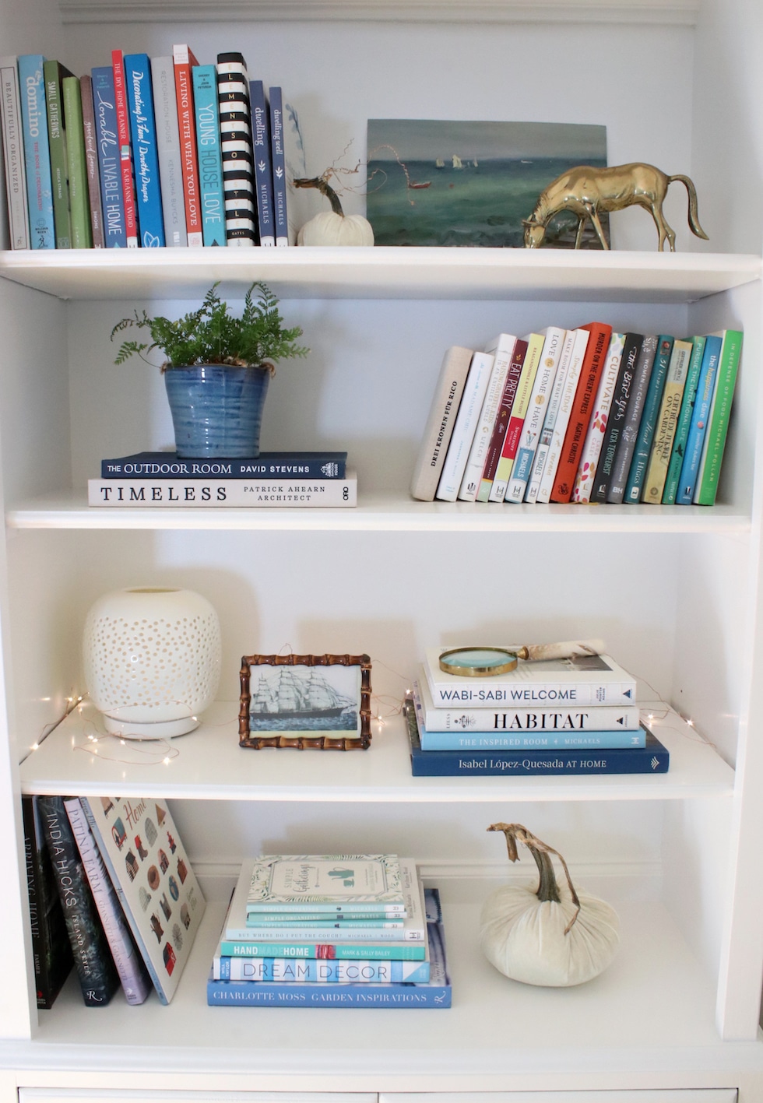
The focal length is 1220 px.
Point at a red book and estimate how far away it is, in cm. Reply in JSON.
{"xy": [188, 140], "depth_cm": 146.6}
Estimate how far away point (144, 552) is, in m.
1.774
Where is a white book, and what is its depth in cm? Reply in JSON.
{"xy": [169, 150], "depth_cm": 146.7}
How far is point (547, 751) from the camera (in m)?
1.550
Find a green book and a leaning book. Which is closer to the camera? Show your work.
Green book: at (58, 151), depth ≈ 146.8 cm
Leaning book: at (149, 880), depth ≈ 164.2 cm
Comparison: 146.8 < 164.2
Answer: green book
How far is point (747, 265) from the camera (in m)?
1.432
